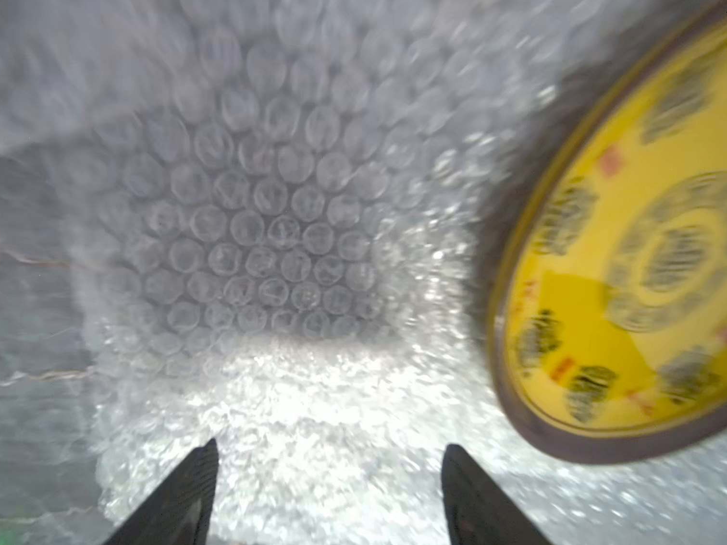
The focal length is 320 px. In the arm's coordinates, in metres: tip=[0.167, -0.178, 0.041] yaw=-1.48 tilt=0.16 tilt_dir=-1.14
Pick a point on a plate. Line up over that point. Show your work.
Plate: at (653, 258)
Spot straight below the gripper: (303, 386)
Gap right in the picture ≈ 0.118 m
Gap up in the picture ≈ 0.047 m
Picture right, in the arm's axes = (cos(yaw), sin(yaw)) = (cos(-1.48), sin(-1.48)) = (0.091, -0.996)
Picture up, in the arm's axes = (-sin(yaw), cos(yaw)) = (0.996, 0.091)
Move = gap right · picture right + gap up · picture up = 0.118 · (0.091, -0.996) + 0.047 · (0.996, 0.091) = (0.058, -0.113) m
Goal = tip + move = (0.167, -0.178) + (0.058, -0.113) = (0.225, -0.291) m
Distance to move = √(0.058² + (-0.113)²) = 0.127 m
Lined up to begin with (within 0.02 m)? 0.127 ≥ 0.02, so no
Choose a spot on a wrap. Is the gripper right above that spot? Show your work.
Wrap: at (253, 237)
Spot straight below the gripper: (303, 386)
Gap right in the picture ≈ -0.015 m
Gap up in the picture ≈ 0.056 m
Picture right, in the arm's axes = (cos(yaw), sin(yaw)) = (cos(-1.48), sin(-1.48)) = (0.091, -0.996)
Picture up, in the arm's axes = (-sin(yaw), cos(yaw)) = (0.996, 0.091)
Move = gap right · picture right + gap up · picture up = -0.015 · (0.091, -0.996) + 0.056 · (0.996, 0.091) = (0.054, 0.020) m
Goal = tip + move = (0.167, -0.178) + (0.054, 0.020) = (0.221, -0.158) m
Distance to move = √(0.054² + 0.020²) = 0.058 m
Lined up (within 0.02 m)? 0.058 ≥ 0.02, so no
